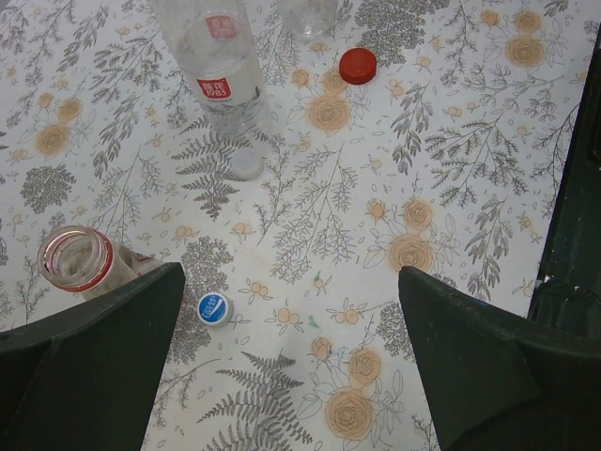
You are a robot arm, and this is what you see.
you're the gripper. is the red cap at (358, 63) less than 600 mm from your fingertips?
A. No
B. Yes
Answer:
B. Yes
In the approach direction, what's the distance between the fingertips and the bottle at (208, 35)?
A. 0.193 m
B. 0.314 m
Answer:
A. 0.193 m
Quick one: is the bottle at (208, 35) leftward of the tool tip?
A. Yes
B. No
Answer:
A. Yes
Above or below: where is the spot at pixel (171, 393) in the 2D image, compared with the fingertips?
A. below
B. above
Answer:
A. below
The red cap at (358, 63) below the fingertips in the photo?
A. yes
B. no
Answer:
B. no
